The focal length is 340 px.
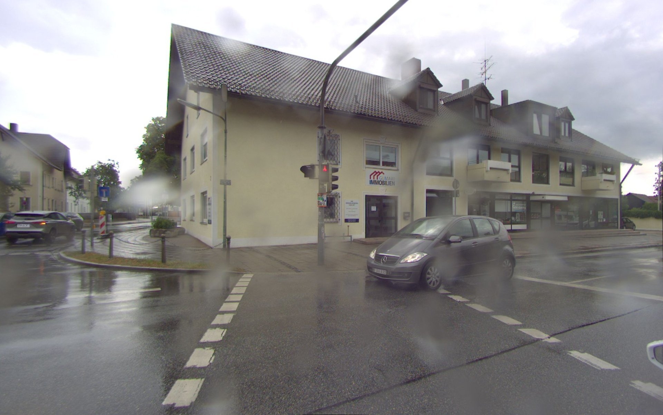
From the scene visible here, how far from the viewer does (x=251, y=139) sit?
14624 mm

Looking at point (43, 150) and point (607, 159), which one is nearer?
point (607, 159)

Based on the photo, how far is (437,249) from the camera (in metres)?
7.43

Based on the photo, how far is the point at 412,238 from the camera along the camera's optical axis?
25.9ft

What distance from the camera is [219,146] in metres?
14.0

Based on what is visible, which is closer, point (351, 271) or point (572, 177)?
point (351, 271)

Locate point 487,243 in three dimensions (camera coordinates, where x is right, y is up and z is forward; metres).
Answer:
(3.65, -0.76, 8.08)

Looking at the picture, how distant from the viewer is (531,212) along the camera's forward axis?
968 inches

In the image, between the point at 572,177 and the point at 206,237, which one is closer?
the point at 206,237

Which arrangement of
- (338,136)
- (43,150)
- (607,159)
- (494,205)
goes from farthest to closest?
(43,150)
(607,159)
(494,205)
(338,136)

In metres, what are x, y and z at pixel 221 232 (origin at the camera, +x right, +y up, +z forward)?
(-4.60, -0.86, 13.85)

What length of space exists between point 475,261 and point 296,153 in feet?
32.7

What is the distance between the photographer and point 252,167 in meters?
14.7

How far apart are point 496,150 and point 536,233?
5.83m

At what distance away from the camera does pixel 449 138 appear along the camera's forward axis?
810 inches

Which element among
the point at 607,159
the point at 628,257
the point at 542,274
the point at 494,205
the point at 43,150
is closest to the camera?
the point at 542,274

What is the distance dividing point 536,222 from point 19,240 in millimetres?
31166

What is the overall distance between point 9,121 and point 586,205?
77080 mm

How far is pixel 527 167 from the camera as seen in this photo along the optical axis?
24362mm

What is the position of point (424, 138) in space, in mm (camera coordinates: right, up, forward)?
(5247, 4013, 19764)

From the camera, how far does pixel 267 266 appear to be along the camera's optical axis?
1497 centimetres

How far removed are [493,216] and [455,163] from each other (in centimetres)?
798

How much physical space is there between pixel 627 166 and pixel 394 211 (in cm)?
2570
